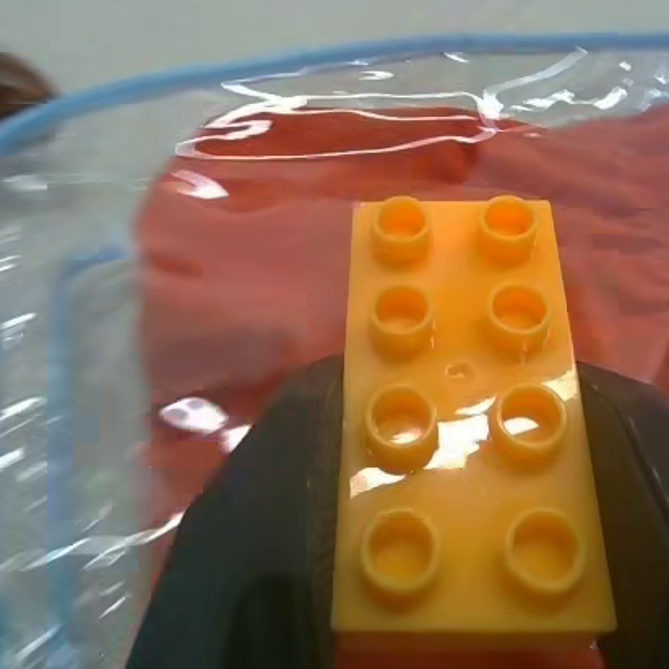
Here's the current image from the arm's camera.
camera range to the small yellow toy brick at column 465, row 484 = 0.078 m
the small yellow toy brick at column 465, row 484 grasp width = 0.031 m
